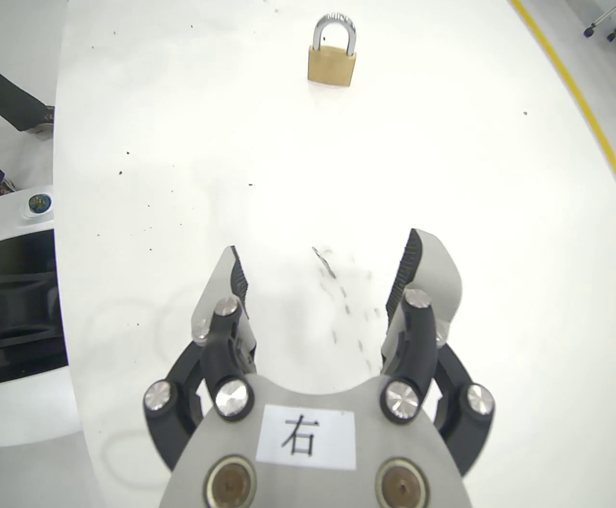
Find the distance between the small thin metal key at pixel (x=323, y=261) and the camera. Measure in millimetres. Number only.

193

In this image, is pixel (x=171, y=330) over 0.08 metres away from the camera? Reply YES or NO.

YES

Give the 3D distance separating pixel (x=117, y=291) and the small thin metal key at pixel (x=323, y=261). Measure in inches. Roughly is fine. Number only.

7

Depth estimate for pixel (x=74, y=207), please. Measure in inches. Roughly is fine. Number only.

8

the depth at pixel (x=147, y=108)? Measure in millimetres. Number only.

217

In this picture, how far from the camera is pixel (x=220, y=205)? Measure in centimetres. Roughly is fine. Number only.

20

